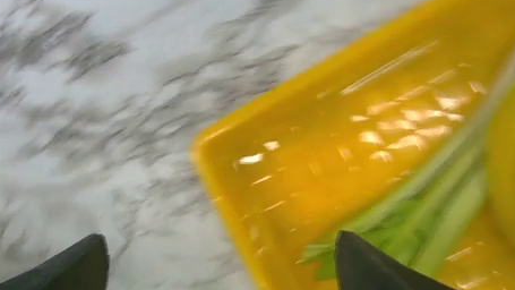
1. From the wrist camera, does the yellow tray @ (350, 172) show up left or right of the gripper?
Right
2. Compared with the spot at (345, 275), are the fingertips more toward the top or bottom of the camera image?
Top
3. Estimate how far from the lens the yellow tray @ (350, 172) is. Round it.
36 cm
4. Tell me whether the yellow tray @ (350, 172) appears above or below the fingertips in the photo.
Above
